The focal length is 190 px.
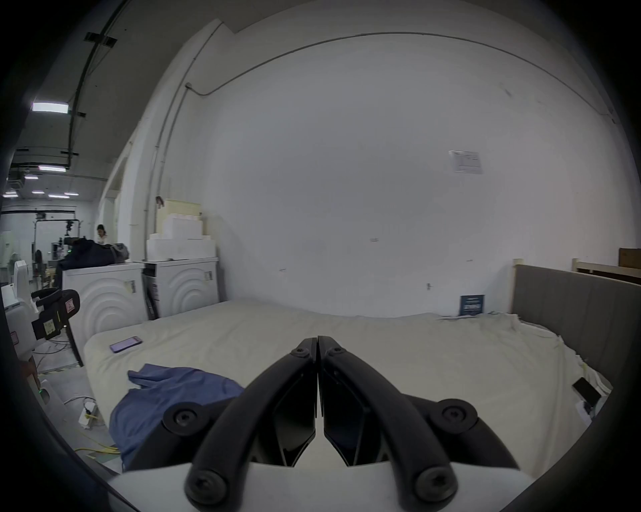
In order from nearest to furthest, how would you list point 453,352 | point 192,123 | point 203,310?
point 453,352, point 203,310, point 192,123

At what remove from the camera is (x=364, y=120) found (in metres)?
1.099

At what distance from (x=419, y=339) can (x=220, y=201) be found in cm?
184.3

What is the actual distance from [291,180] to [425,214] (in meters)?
0.933

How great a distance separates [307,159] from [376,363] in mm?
1299

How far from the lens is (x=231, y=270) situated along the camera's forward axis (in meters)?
1.539

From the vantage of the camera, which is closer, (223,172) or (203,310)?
(203,310)

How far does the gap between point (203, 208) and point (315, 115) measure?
1.391m

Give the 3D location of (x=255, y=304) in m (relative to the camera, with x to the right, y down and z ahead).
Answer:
(-0.470, 0.348, 1.295)

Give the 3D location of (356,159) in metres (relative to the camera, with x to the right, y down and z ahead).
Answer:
(0.235, -0.641, 1.139)

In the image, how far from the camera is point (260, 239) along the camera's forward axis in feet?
4.627

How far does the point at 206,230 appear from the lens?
1656 mm

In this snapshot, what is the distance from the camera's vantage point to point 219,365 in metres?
0.525

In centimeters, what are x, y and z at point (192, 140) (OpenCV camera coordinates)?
(-166.2, -151.2, 178.7)

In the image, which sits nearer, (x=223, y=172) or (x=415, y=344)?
(x=415, y=344)

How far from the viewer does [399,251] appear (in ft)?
3.535

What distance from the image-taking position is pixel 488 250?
87.5 cm

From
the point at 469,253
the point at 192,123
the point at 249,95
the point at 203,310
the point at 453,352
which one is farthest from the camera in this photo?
the point at 192,123

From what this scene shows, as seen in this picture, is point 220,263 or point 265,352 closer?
point 265,352

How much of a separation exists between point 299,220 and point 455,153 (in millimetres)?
1173

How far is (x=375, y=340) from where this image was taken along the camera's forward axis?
75.0 centimetres

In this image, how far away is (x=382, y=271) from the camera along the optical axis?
1115 mm

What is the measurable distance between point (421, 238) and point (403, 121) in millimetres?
824
